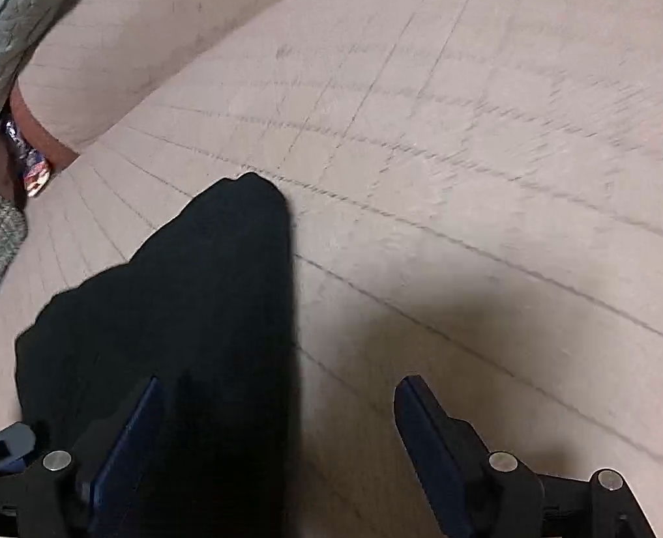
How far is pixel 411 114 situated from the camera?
19.0cm

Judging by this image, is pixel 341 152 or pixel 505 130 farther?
pixel 341 152

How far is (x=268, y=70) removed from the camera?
11.34 inches

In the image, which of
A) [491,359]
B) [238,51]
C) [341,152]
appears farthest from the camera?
[238,51]

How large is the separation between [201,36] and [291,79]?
0.790ft

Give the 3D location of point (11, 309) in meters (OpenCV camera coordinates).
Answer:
(-0.429, 0.054, 0.414)

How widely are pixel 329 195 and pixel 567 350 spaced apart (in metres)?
0.130

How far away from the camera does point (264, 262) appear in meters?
0.189

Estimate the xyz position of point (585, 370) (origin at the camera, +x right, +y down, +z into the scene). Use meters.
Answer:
(0.083, 0.032, 0.108)

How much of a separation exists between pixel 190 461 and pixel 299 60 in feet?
0.876

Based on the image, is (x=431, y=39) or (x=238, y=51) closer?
(x=431, y=39)

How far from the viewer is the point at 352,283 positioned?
17.0 centimetres

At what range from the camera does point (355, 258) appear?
0.174 metres

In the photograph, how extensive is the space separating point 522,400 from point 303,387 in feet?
0.286

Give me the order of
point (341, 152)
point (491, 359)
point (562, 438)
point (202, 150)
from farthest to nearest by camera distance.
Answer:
point (202, 150) → point (341, 152) → point (491, 359) → point (562, 438)

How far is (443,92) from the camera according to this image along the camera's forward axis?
0.607 feet

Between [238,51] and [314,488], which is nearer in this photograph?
[314,488]

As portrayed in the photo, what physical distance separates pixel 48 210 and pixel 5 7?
1.042ft

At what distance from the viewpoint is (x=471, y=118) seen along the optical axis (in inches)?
6.73

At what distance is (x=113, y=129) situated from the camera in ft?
1.531

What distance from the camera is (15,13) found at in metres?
0.328

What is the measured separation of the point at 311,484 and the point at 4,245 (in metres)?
0.657

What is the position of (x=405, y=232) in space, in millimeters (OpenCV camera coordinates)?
(31, -15, 166)
